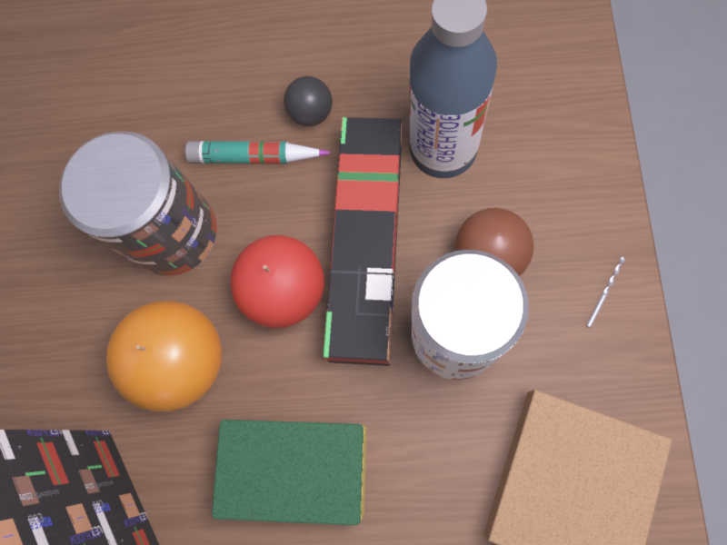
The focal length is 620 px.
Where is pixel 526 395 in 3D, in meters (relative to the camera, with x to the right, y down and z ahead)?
(0.119, 0.090, 0.451)

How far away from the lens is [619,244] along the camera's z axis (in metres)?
0.477

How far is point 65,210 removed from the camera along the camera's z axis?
1.308 feet

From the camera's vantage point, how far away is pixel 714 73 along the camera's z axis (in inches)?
54.61

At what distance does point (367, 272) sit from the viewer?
446mm

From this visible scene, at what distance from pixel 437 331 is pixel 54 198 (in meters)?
0.362

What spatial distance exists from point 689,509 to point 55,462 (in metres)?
0.417

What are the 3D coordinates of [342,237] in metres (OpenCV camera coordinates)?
(-0.016, -0.026, 0.454)

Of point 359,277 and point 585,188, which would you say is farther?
point 585,188

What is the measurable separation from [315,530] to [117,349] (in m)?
0.188

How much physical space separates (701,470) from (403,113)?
3.409 ft

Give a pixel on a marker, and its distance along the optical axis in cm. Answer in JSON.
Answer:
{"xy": [247, 152], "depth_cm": 50.0}

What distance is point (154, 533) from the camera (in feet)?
1.472

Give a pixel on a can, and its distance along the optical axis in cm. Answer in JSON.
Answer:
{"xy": [137, 203], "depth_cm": 39.4}

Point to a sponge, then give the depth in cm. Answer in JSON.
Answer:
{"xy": [290, 471], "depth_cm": 41.7}

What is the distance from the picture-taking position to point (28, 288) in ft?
1.652

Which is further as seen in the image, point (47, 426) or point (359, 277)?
point (47, 426)

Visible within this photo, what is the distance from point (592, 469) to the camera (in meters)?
0.409

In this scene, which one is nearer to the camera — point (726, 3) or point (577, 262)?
point (577, 262)

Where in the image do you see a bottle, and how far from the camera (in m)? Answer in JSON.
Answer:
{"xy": [451, 88], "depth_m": 0.377}

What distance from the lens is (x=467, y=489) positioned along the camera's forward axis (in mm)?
441
